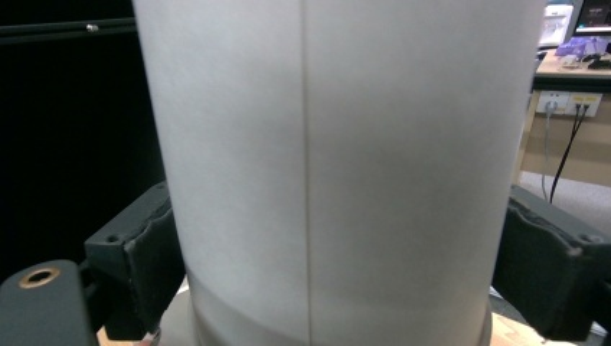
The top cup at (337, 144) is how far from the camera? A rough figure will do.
It's roughly 2 in from the lens.
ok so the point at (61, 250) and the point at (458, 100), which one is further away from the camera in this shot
It's the point at (61, 250).
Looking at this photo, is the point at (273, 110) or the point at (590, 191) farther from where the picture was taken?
My answer is the point at (590, 191).
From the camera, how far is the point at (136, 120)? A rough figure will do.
Close to 38 in.
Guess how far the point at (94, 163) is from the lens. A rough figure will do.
It's roughly 35 in from the lens.
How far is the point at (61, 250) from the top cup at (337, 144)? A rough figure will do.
Roughly 43 in.
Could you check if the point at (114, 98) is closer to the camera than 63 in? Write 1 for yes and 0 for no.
1
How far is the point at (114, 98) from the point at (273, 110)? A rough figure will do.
approx 41 in
